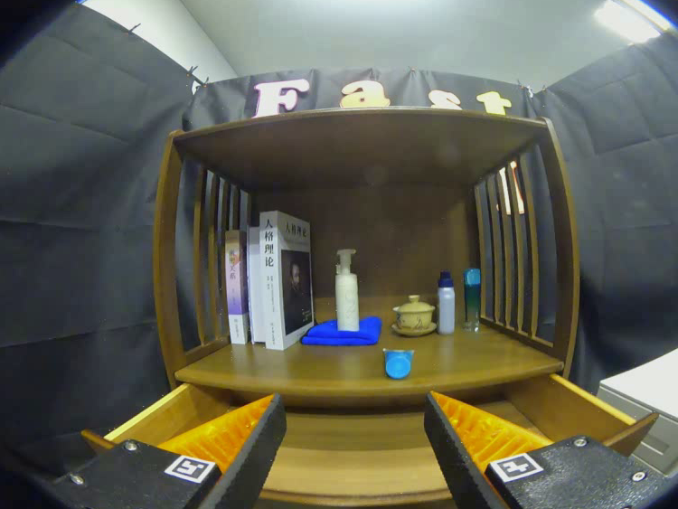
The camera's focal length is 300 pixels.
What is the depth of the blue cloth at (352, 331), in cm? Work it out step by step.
Physical size: about 14.2 cm
Opposite edges: (306, 335), (381, 330)
Apparent size = sqrt((381 - 306)^2 + (335 - 330)^2) = 75 px
Depth = focal length * physical size / apparent size = 300 * 14.2 / 75 = 56.8 cm
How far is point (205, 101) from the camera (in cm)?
104.7
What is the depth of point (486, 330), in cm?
55.8
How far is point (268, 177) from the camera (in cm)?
56.5
